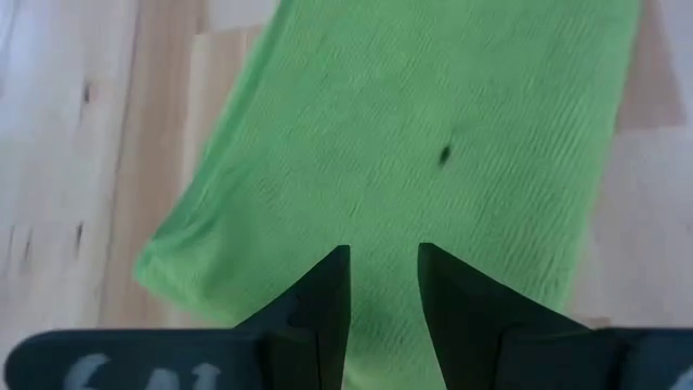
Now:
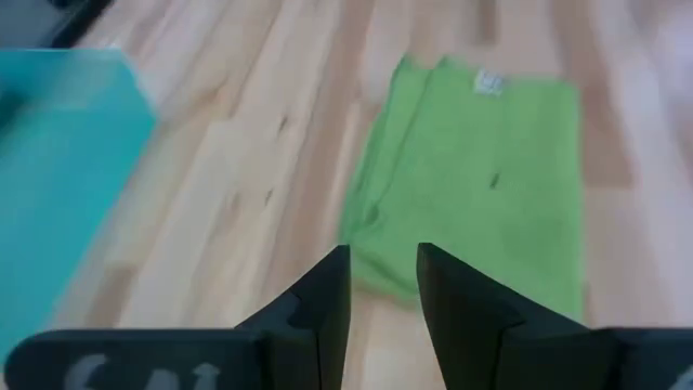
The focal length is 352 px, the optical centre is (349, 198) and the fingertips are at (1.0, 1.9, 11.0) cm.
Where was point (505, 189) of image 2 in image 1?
[463, 163]
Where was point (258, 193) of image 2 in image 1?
[63, 235]
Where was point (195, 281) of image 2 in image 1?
out of view
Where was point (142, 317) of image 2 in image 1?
out of view
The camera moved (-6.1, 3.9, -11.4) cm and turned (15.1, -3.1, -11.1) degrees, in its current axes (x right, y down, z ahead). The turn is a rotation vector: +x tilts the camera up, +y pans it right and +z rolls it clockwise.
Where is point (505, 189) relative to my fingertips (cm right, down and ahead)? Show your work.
Match in image 1: (463, 163)
Lens distortion: small
Without the rotation = (463, 163) rotated by (-15.1, 3.1, 11.1) degrees = (482, 282)
Disparity in y = 282 − 189 = 93 px
Pixels from centre = 282 − 198 = 84 px
Depth = (focal length × move down − pixels from centre × move ahead) ÷ disparity = (352 × 3.9 − 84 × (-11.4)) ÷ 93 = (1372.8 − (-957.6)) ÷ 93 = 2330.4 ÷ 93 = 25.1 cm
Right of the camera = (x − centre x) × depth ÷ focal length = (505 − 349) × 25.1 ÷ 352 = 11.1 cm
Down from the camera = (y − centre y) × depth ÷ focal length = (189 − 198) × 25.1 ÷ 352 = -0.6 cm
Offset = (right, down, depth) − fingertips = (11.1, -0.6, 25.1) − (1.0, 1.9, 11.0) = (10.1, -2.5, 14.1) cm
Between the fingers? no
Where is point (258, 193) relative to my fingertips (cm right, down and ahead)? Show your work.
Match in image 1: (63, 235)
Lens distortion: small
Without the rotation = (63, 235) rotated by (-15.1, 3.1, 11.1) degrees = (72, 273)
Disparity in x = 72 − 258 = -186 px
Pixels from centre = 72 − 349 = -277 px
Depth = (focal length × move right − pixels from centre × move ahead) ÷ disparity = (352 × (-6.1) − (-277) × (-11.4)) ÷ (-186) = (-2147.2 − 3157.8) ÷ (-186) = -5305 ÷ (-186) = 28.5 cm
Right of the camera = (x − centre x) × depth ÷ focal length = (258 − 349) × 28.5 ÷ 352 = -7.4 cm
Down from the camera = (y − centre y) × depth ÷ focal length = (193 − 198) × 28.5 ÷ 352 = -0.4 cm
Offset = (right, down, depth) − fingertips = (-7.4, -0.4, 28.5) − (1.0, 1.9, 11.0) = (-8.4, -2.3, 17.5) cm
Between the fingers? no
